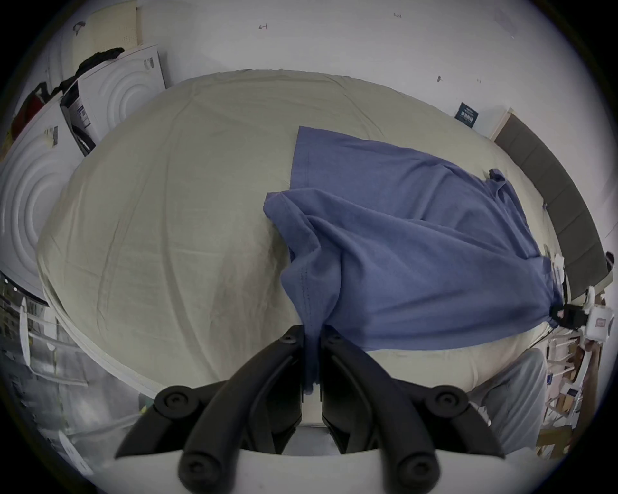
the spot at pixel (416, 289) depth (from camera) (millimeters): 166
the spot at pixel (242, 282) camera range (millimeters): 151
the spot at pixel (426, 114) range from camera (millimeters): 467
the spot at pixel (338, 256) camera distance (millimeters): 167
the spot at pixel (395, 297) camera range (millimeters): 159
